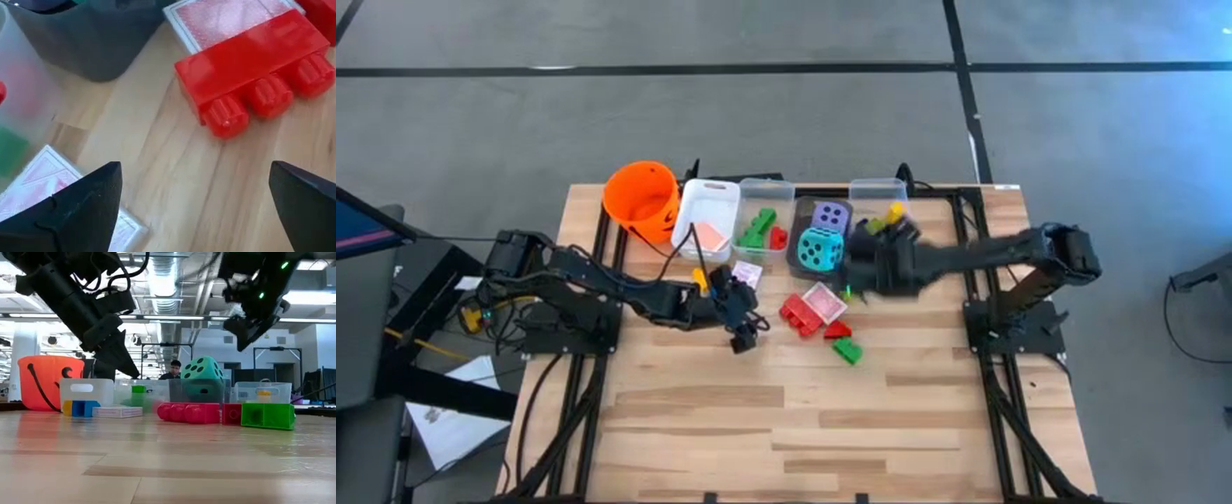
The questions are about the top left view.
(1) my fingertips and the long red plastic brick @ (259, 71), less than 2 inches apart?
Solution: No
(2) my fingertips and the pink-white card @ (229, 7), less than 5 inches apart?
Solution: No
